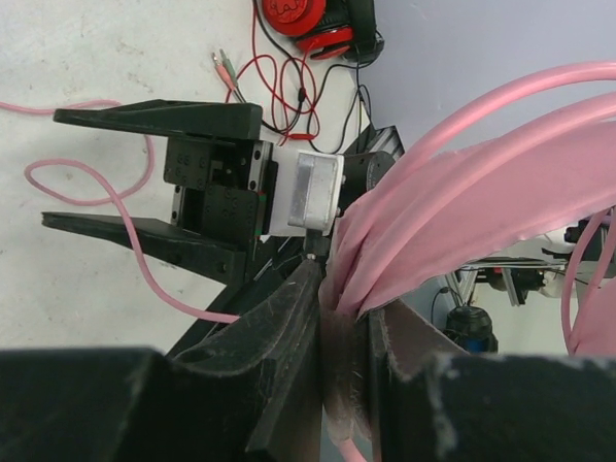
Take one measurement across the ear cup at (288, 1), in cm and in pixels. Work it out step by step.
Real size ≈ 8.2 cm
Opposite edges: (262, 1), (326, 1)
Apparent size = 326 − 262 = 64 px
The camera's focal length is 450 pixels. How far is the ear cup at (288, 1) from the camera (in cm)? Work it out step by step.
Distance = focal length × real size ÷ apparent size = 450 × 8.2 ÷ 64 = 57.7 cm
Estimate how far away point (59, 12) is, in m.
0.389
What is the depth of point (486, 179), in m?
0.106
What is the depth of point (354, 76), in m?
0.773
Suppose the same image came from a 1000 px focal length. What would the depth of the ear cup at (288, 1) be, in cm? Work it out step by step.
Distance = focal length × real size ÷ apparent size = 1000 × 8.2 ÷ 64 = 128.1 cm
